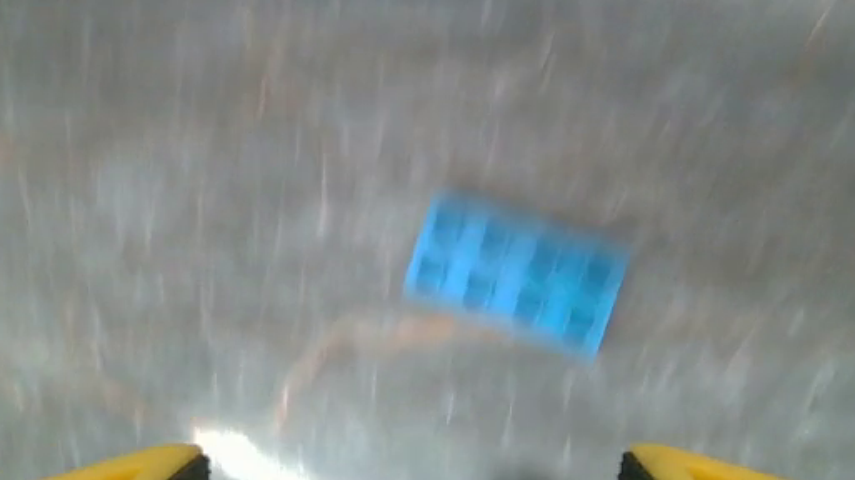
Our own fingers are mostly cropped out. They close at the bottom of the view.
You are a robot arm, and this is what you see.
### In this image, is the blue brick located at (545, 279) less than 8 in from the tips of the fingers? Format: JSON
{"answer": true}

